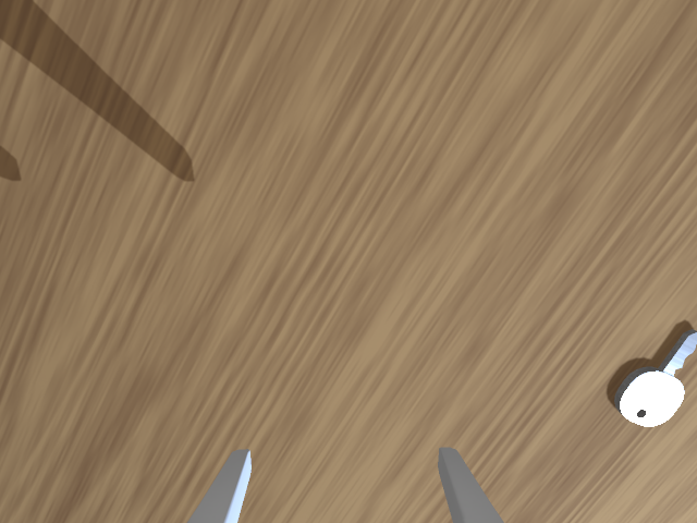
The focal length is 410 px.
Exercise: find the lateral displacement from the fingertips to the key.
1) 0.131 m to the right
2) 0.131 m to the left
-> 1
What is the two-direction offset between the gripper axis and the spot at (575, 190)?
1) 0.088 m to the right, 0.068 m up
2) 0.088 m to the right, 0.068 m down
3) 0.088 m to the left, 0.068 m down
4) 0.088 m to the left, 0.068 m up
-> 1
To center the gripper on the spot at (509, 183), go left or right?
1) left
2) right
-> 2
How far would the fingers have to move in a straight line to touch the spot at (452, 168)?
1) 0.182 m
2) 0.105 m
3) 0.061 m
-> 2
How far ahead along the tool axis is the spot at (575, 190) from the TCP?
1) 0.174 m
2) 0.294 m
3) 0.061 m
4) 0.103 m
-> 3
How far is the key in front of your fingers, counting only the direction they point?
1) 0.092 m
2) 0.032 m
3) 0.055 m
4) 0.157 m
-> 3
I'd like to know the vertical offset, gripper frame, from my fingers' line to the spot at (509, 183).
1) 0.070 m down
2) 0.070 m up
-> 2
